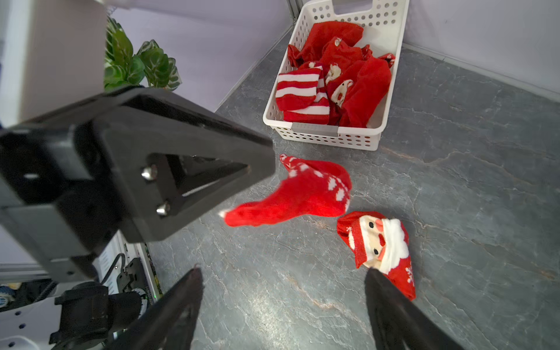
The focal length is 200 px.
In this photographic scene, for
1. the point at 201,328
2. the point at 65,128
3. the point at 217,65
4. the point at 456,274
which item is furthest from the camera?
the point at 217,65

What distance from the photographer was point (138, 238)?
0.310 ft

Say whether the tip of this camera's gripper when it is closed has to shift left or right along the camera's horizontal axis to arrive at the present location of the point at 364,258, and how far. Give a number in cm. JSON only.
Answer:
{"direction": "right", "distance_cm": 11.7}

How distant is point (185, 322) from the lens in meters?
0.084

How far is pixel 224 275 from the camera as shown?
0.381m

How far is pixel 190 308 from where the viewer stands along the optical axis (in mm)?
87

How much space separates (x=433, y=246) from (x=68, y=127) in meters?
0.377

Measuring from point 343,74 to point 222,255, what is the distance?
15.48 inches

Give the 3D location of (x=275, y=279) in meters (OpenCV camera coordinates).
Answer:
(-0.009, 0.178, 0.342)

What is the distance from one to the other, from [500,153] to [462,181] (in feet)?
0.209

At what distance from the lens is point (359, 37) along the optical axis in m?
0.383

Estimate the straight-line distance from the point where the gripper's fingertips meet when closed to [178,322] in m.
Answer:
0.046

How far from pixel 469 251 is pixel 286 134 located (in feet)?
1.064

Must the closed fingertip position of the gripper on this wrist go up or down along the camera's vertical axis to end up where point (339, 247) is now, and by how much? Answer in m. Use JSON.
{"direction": "down", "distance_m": 0.068}

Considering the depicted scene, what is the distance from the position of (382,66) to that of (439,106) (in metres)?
0.139

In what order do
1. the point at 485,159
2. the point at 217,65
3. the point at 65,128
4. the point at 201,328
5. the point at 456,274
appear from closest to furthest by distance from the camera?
the point at 65,128 → the point at 456,274 → the point at 485,159 → the point at 201,328 → the point at 217,65

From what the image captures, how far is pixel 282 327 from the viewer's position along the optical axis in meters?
0.314

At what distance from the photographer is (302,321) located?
0.306 m

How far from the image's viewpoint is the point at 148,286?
17.33 inches

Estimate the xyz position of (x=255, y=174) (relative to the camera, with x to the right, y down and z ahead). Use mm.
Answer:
(-14, 2, 113)

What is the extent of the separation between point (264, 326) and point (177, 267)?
0.752 ft

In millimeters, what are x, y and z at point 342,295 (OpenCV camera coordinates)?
(94, 178, 299)

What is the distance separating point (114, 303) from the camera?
37.4 cm

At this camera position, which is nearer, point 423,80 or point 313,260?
point 313,260

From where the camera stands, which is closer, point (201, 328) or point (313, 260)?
point (313, 260)

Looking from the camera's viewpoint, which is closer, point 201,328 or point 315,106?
point 315,106

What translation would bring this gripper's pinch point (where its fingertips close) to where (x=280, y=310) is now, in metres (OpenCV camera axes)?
(-0.002, 0.165, 0.228)
